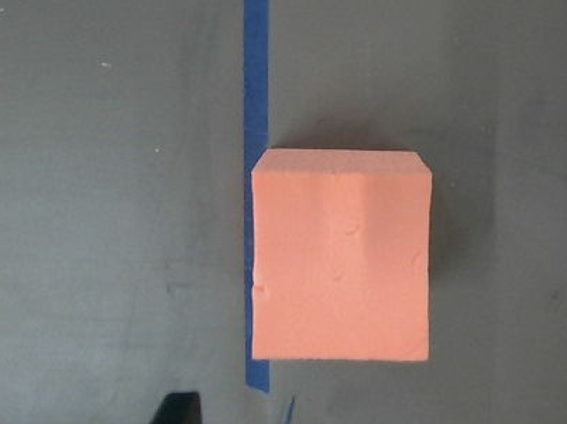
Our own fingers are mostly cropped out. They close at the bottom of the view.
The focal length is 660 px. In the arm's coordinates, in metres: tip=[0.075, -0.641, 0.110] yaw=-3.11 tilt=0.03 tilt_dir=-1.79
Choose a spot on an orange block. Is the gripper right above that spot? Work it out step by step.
Orange block: pixel (340, 214)
Where the gripper would land: (385, 334)
Offset right in the image ~ -0.014 m
Offset up in the image ~ 0.040 m
Image right, in the arm's axes = (cos(yaw), sin(yaw)) = (cos(-3.11), sin(-3.11)) = (-1.000, -0.032)
Image up, in the arm's axes = (-sin(yaw), cos(yaw)) = (0.032, -1.000)
Move = offset right * image right + offset up * image up = -0.014 * (-1.000, -0.032) + 0.040 * (0.032, -1.000) = (0.015, -0.040) m
New position = tip + move = (0.075, -0.641) + (0.015, -0.040) = (0.090, -0.681) m
Length of the move = sqrt(0.015**2 + (-0.040)**2) = 0.043 m
Lined up (within 0.02 m)? 0.043 >= 0.02, so no
